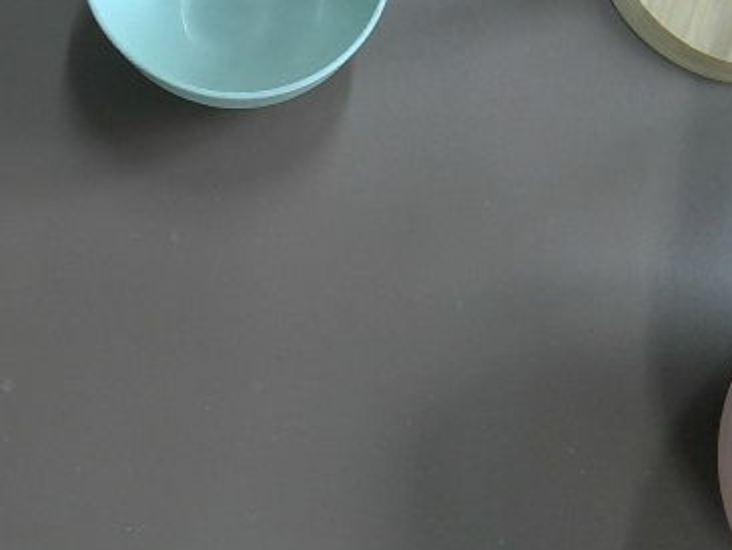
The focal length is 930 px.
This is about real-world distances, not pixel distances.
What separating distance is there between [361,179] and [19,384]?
18.5cm

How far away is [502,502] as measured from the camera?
0.425 m

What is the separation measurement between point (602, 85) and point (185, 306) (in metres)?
0.229

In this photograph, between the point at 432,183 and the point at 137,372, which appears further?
the point at 432,183

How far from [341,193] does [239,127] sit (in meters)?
0.058

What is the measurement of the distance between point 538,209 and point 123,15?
0.212m

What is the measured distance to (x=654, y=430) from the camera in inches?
17.30

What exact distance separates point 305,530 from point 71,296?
0.494 feet

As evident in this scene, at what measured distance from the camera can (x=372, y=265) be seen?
1.432ft

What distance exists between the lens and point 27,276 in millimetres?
414

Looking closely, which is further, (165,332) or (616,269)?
(616,269)

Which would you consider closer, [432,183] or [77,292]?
[77,292]

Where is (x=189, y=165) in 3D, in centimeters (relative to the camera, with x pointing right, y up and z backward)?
(-8.3, 5.2, -43.4)

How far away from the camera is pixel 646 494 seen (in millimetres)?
434

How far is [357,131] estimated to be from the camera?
1.468ft

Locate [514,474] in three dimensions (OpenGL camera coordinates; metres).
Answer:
(0.067, -0.091, -0.427)

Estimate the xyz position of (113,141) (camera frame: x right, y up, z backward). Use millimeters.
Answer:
(-119, 63, -431)

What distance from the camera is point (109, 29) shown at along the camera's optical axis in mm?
382

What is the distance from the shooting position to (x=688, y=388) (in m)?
0.445

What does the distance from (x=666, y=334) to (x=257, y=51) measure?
9.19 inches

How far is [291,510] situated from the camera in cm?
41.2
